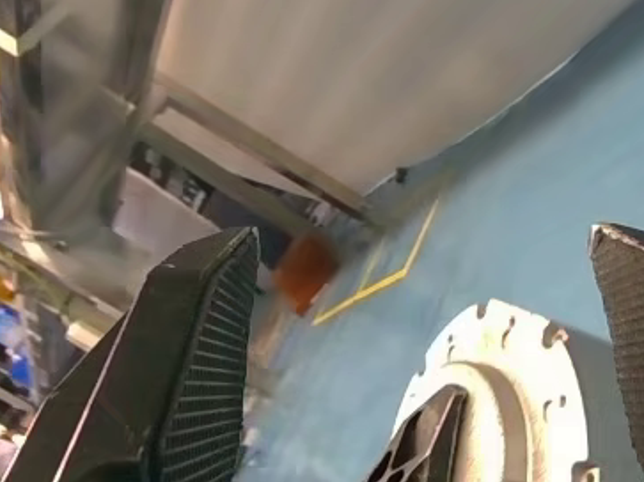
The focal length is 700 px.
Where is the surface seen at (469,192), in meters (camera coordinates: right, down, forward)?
(0.156, -0.053, 0.743)

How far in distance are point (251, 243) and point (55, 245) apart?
3.288 ft

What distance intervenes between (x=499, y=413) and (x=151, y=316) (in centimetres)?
7.1

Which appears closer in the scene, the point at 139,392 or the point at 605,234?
the point at 139,392

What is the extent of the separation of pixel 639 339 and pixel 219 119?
3.409 ft

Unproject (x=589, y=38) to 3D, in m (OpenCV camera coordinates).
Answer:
(0.256, -0.194, 0.647)

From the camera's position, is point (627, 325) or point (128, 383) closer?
point (128, 383)

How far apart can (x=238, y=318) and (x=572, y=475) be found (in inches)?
2.34

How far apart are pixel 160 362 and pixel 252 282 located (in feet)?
0.097

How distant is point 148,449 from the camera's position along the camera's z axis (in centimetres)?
6.4

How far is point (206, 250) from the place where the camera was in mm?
91

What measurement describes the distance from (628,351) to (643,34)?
1.691 feet

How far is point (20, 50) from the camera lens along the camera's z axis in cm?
56.2

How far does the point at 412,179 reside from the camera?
0.995 metres

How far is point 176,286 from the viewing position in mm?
79

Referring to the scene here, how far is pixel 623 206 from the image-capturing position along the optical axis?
413 millimetres

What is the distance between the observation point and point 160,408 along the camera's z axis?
6.7cm

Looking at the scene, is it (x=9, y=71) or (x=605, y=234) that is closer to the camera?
(x=605, y=234)

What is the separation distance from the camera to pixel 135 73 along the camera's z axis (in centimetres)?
98.2

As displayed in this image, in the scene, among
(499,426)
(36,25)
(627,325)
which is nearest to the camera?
(627,325)

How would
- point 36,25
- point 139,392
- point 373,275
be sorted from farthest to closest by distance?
point 373,275
point 36,25
point 139,392

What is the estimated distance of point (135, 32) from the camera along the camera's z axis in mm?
871

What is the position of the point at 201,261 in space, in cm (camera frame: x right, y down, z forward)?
(-1.4, 0.2, 8.5)
